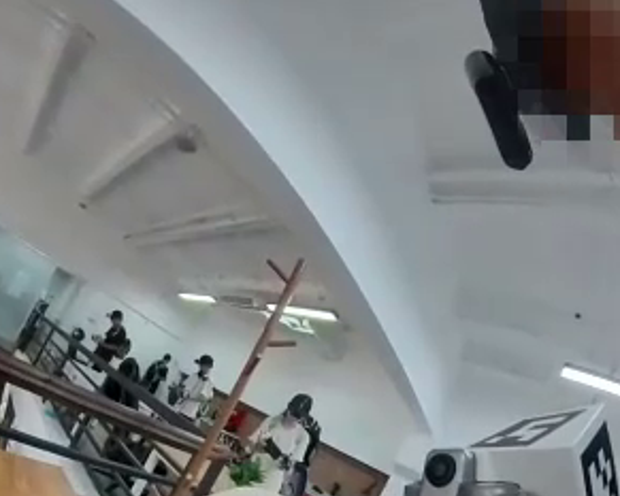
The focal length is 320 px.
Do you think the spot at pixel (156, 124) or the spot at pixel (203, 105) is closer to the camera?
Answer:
It's the spot at pixel (203, 105).
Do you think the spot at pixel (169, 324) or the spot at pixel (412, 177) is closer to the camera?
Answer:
It's the spot at pixel (412, 177).
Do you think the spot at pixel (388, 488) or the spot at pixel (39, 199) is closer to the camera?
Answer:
It's the spot at pixel (388, 488).
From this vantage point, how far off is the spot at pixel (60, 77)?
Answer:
The depth is 3.06 metres.
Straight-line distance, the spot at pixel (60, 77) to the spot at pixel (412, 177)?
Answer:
Looks like 3.75 metres.
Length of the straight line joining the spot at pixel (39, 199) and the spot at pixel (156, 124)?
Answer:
roughly 2.96 metres
